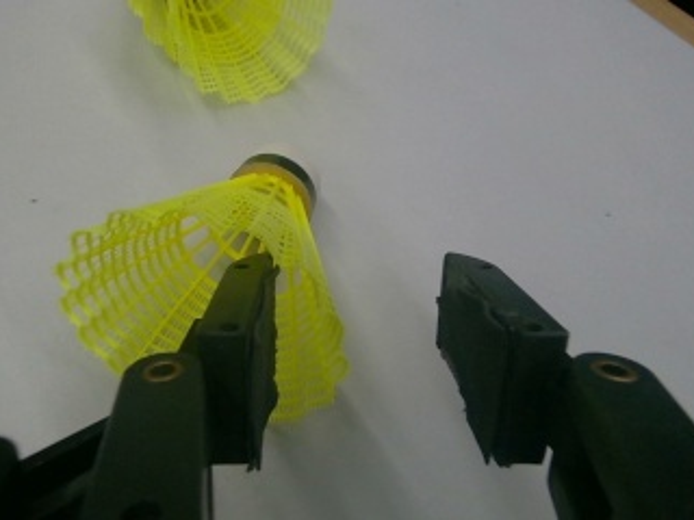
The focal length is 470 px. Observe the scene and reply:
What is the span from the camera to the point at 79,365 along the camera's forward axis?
11.9cm

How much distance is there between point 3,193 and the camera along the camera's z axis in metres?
0.140

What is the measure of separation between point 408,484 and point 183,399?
84 mm

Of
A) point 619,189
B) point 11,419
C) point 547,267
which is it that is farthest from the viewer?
point 619,189

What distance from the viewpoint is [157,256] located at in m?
0.121

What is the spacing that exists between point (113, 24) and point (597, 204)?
21.6 cm

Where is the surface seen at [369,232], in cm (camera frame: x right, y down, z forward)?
(0.8, -0.9, 16.5)

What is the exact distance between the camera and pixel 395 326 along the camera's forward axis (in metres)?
0.148

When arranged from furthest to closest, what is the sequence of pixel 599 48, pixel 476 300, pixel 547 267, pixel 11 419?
1. pixel 599 48
2. pixel 547 267
3. pixel 11 419
4. pixel 476 300

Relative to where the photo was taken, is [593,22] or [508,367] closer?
[508,367]

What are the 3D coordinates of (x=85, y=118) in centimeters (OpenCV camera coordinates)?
(-9.4, -5.1, 16.3)

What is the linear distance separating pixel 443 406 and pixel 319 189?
0.084 metres

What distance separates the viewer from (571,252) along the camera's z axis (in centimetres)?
18.2

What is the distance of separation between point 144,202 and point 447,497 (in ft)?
0.413

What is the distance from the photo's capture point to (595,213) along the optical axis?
0.197 meters

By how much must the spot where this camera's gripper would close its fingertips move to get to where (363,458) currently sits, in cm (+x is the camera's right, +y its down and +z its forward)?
(0.2, 4.4, 1.2)

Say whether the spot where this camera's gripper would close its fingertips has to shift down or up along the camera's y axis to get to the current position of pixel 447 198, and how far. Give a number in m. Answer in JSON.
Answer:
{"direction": "up", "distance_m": 0.032}

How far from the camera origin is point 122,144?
6.33 inches

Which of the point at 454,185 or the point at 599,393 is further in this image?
the point at 454,185

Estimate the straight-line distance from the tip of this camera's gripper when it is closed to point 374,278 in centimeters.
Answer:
4.3

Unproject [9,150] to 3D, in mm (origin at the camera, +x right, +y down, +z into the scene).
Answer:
(-112, -37, 149)

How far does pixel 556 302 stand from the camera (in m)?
0.167

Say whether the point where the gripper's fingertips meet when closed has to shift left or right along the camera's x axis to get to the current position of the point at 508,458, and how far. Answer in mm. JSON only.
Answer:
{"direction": "right", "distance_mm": 24}

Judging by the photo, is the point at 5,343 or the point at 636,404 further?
the point at 5,343

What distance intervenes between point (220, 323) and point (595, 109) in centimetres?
23.2

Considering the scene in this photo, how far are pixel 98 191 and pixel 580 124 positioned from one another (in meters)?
0.210

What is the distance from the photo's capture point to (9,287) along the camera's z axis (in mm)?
126
